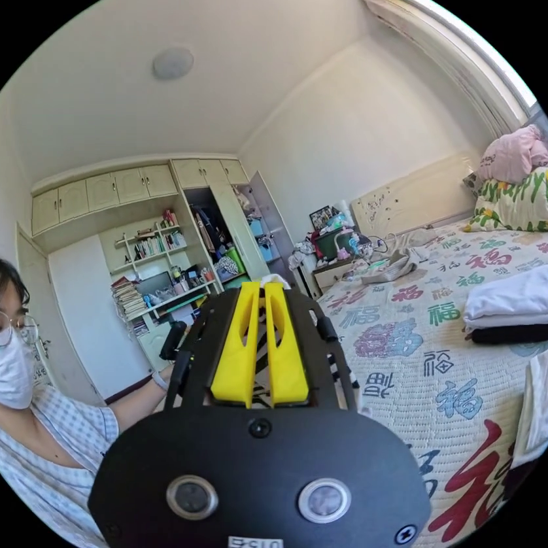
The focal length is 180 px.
[request] How far from the camera would you say the spot at (188, 146) is?
A: 6.04 m B: 3.94 m C: 1.68 m D: 2.57 m
[reply] D
[request] How much distance separates the camera from the spot at (155, 272)?
A: 0.77 m B: 2.72 m C: 1.45 m
[reply] B
[request] Which is the closer of the two, the quilt located at (419, 334) or the spot at (206, 379)?
A: the spot at (206, 379) B: the quilt located at (419, 334)
[reply] A
[request] Now determine: the spot at (236, 190) or the spot at (317, 166), which is farther from the camera?
A: the spot at (236, 190) B: the spot at (317, 166)
[reply] A
[request] For this image, determine the depth of the spot at (310, 239).
A: 1.51 m B: 2.71 m C: 4.85 m
[reply] B
